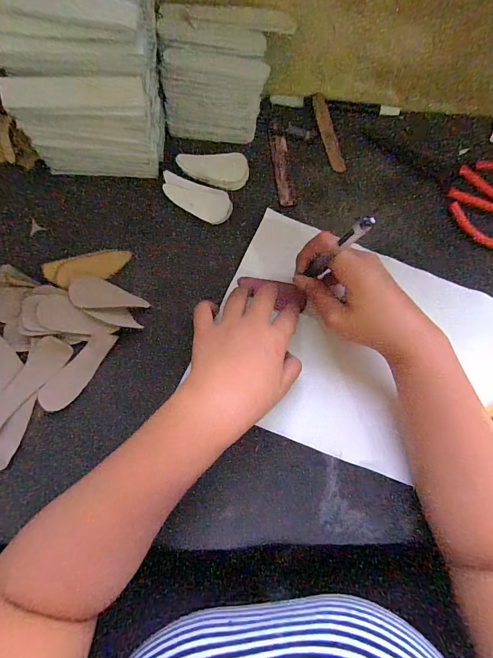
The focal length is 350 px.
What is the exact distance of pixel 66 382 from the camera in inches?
12.36

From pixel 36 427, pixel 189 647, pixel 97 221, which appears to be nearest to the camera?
pixel 189 647

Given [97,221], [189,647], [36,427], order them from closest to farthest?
[189,647] → [36,427] → [97,221]

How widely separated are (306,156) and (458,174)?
6.72 inches

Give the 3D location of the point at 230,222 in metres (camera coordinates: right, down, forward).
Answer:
(-0.016, -0.109, 0.356)

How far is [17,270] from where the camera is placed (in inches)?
13.02

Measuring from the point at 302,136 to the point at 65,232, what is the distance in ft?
0.887

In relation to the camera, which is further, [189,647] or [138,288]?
[138,288]

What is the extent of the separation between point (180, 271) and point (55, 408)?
169mm

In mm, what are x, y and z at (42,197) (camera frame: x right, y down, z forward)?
(-202, -130, 344)

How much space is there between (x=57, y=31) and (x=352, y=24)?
0.289 m

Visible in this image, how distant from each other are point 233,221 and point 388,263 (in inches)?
6.71

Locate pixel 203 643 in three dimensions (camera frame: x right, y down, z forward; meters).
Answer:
(-0.030, 0.216, 0.239)

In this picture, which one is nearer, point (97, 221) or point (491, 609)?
point (491, 609)

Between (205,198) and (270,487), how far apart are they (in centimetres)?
29.1

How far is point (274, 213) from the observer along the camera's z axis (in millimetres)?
360

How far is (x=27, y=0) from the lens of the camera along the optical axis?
0.238m

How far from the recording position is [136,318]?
1.087ft

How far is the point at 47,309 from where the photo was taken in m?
0.314

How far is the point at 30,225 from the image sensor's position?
342 millimetres

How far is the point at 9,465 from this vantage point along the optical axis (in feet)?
0.980

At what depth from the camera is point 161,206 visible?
1.144 ft

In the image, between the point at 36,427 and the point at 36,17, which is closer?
the point at 36,17
